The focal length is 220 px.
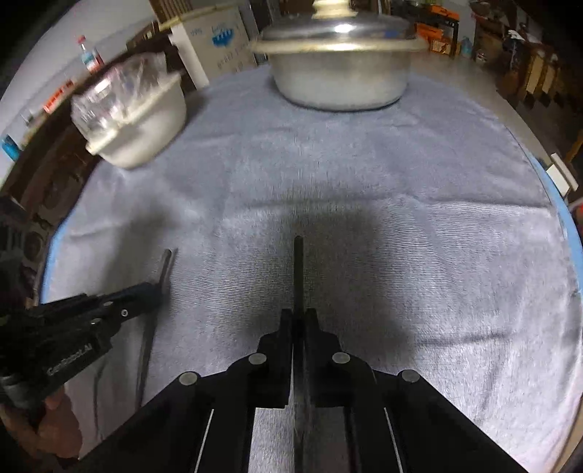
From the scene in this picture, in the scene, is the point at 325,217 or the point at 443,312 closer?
the point at 443,312

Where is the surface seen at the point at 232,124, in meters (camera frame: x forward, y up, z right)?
(0.245, 0.171, -0.081)

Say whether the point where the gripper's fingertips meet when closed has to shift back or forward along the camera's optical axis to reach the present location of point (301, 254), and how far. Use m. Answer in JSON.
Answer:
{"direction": "forward", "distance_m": 0.025}

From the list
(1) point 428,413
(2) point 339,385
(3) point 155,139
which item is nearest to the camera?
(1) point 428,413

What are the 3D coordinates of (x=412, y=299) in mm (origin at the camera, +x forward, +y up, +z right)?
(131, -28, 77)

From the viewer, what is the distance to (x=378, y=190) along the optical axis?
16.8 centimetres

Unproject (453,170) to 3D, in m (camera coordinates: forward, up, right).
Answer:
(0.164, 0.083, 0.153)

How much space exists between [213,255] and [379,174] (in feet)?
0.51

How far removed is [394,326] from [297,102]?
10.58 inches

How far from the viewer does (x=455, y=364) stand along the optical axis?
0.11m

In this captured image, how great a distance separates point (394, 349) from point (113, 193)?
39.7cm

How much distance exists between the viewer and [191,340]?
0.479 feet

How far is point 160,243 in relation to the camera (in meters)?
0.19

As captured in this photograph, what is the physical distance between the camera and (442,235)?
144 mm

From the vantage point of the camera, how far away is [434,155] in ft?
0.57

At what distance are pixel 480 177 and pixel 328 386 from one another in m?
0.23

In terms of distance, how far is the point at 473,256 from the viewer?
13.2 cm

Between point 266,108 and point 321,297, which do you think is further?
point 266,108

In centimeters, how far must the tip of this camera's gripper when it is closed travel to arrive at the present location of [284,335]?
3.3

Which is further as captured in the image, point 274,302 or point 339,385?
point 274,302

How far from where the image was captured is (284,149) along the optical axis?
0.20m

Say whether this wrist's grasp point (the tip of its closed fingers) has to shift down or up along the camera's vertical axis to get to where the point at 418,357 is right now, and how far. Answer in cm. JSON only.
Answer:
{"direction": "down", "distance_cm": 2.7}

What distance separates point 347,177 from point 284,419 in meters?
0.19

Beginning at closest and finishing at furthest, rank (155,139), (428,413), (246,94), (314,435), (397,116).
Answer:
1. (428,413)
2. (314,435)
3. (397,116)
4. (155,139)
5. (246,94)

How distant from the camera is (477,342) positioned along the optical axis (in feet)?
0.36

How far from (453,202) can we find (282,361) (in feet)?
0.59

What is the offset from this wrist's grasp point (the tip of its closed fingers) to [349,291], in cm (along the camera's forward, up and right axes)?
(1.3, 1.4, 3.4)
